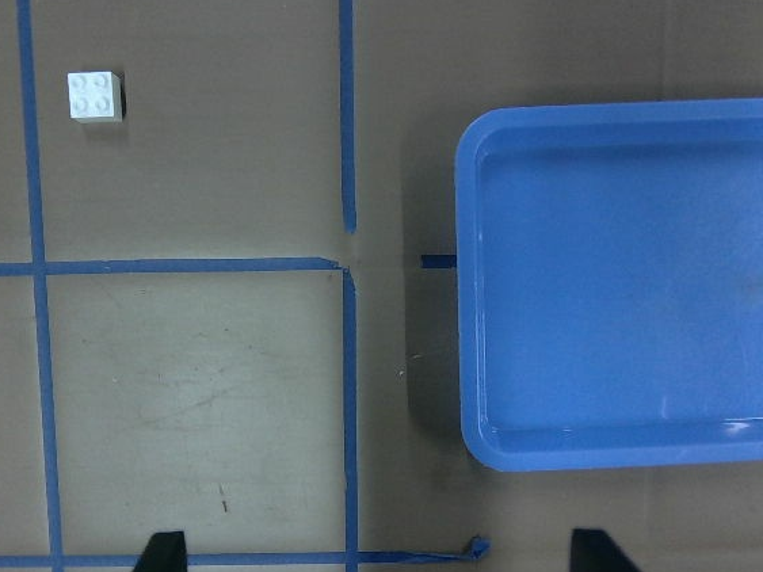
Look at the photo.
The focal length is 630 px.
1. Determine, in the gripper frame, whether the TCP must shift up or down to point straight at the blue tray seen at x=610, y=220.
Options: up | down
up
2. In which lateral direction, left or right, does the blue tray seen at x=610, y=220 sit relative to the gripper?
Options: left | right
right
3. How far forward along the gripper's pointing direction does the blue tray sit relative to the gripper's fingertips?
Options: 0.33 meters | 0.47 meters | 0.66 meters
0.33 meters
